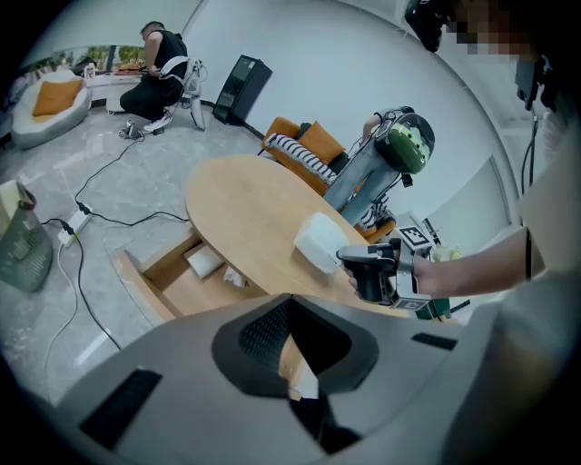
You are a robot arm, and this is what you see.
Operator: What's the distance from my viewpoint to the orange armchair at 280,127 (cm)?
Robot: 126.5 cm.
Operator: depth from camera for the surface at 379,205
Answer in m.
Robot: 1.588 m.
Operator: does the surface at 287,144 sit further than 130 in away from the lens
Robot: No.
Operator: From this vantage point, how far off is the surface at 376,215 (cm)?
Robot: 143.5 cm.
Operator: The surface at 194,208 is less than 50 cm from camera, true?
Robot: Yes.
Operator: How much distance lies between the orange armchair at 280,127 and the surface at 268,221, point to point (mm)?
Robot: 1425 mm.
